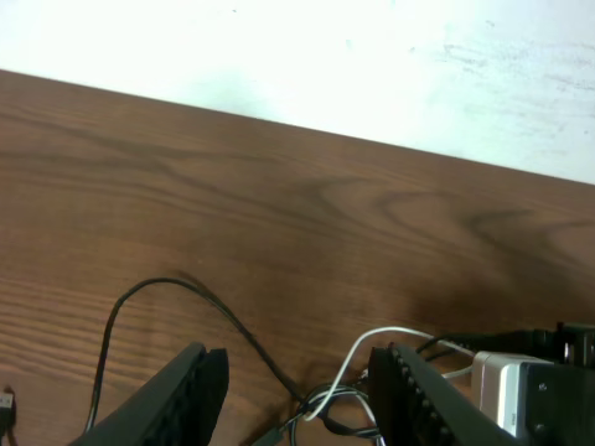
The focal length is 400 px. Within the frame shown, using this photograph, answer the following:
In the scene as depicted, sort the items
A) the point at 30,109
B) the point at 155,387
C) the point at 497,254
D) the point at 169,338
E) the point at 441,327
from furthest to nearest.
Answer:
the point at 30,109 → the point at 497,254 → the point at 441,327 → the point at 169,338 → the point at 155,387

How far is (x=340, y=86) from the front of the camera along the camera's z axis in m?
0.480

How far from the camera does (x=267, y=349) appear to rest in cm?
38.9

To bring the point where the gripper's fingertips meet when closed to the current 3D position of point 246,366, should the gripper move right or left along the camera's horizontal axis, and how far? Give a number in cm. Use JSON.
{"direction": "left", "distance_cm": 4.8}

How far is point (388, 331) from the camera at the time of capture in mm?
412

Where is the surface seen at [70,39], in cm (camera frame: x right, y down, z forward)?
(-27.3, -22.1, 48.1)

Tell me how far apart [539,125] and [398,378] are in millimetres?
507

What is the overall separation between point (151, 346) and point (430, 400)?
1.188ft

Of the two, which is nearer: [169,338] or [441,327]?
[169,338]

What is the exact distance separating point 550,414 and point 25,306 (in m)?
0.433

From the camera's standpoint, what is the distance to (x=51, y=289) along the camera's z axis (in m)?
0.396

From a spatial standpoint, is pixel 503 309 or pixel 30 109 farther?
pixel 30 109

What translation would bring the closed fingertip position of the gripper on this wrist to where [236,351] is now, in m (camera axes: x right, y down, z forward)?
(-0.058, 0.089, 0.291)

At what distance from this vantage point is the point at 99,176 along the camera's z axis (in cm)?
47.0

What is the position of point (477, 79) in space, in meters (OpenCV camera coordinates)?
(0.200, -0.159, 0.444)

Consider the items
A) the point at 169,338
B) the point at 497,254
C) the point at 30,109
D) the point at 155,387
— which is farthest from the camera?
the point at 30,109

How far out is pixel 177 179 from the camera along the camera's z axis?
481mm

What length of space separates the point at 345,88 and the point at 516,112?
0.668 ft

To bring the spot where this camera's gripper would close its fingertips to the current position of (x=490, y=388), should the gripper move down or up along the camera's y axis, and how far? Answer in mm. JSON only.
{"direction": "down", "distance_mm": 56}

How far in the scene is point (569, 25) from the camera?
1.247ft

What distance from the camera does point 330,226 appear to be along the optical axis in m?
0.471

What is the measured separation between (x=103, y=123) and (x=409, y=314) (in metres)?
0.437

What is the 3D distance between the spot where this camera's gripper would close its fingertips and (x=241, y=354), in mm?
308

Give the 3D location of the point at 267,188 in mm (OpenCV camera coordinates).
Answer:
(-37, -41, 488)

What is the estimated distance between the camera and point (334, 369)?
0.387m

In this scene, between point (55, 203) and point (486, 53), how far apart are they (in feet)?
1.615

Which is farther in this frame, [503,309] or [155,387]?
[503,309]
